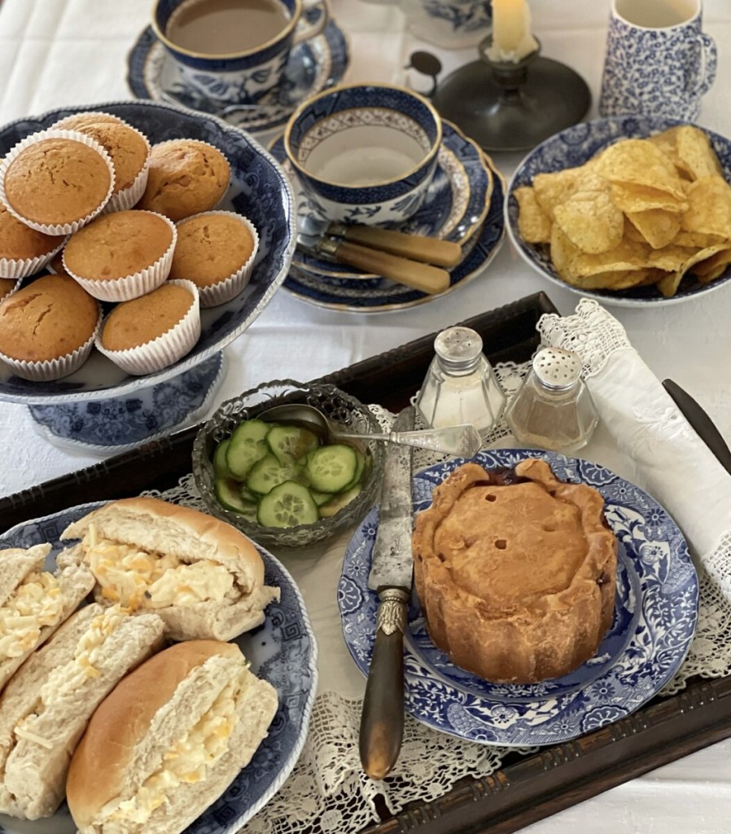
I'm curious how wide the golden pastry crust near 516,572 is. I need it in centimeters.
~10.9 cm

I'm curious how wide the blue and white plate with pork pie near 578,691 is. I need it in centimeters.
~18.9 cm

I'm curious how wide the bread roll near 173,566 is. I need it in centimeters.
~5.9 cm

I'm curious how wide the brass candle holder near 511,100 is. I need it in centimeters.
~11.8 cm

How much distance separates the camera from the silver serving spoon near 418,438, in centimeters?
~93.5 cm

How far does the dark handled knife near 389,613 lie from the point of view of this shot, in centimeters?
~85.5 cm

